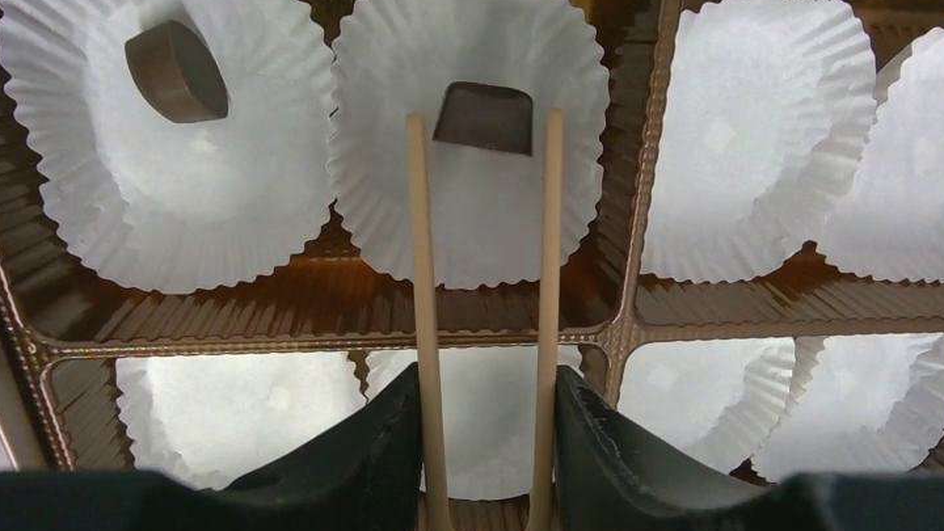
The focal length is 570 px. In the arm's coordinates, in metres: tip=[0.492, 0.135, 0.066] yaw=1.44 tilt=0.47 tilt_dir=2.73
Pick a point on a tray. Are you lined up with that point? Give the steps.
Tray: at (76, 323)
Spot straight below the gripper: (484, 352)
Offset right in the picture ≈ -0.107 m
Offset up in the picture ≈ 0.014 m
Picture right, in the arm's axes = (cos(yaw), sin(yaw)) = (cos(1.44), sin(1.44)) = (0.130, 0.991)
Picture up, in the arm's axes = (-sin(yaw), cos(yaw)) = (-0.991, 0.130)
Move = offset right × picture right + offset up × picture up = -0.107 × (0.130, 0.991) + 0.014 × (-0.991, 0.130) = (-0.028, -0.104) m
New position = tip + move = (0.492, 0.135) + (-0.028, -0.104) = (0.464, 0.031) m
Length of the move = √((-0.028)² + (-0.104)²) = 0.108 m
Lined up (within 0.02 m)? 0.108 ≥ 0.02, so no
